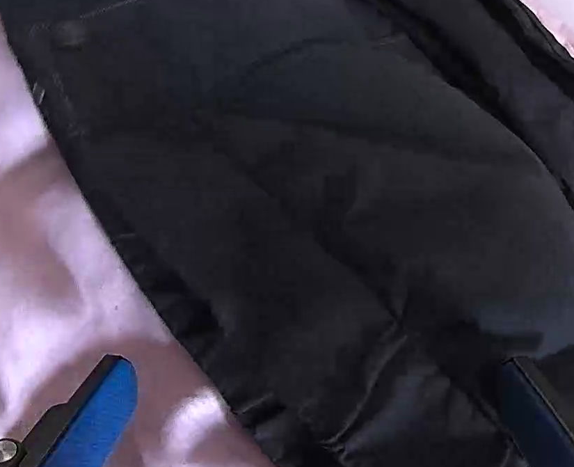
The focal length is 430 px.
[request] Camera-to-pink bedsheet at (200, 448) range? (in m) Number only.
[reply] 0.109
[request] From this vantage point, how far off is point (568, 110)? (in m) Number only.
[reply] 0.336
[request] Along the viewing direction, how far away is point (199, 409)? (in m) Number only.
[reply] 0.115
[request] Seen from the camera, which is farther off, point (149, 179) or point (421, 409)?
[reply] point (149, 179)
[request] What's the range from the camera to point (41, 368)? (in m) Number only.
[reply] 0.113
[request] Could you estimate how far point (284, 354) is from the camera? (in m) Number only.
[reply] 0.105
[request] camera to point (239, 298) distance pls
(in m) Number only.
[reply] 0.111
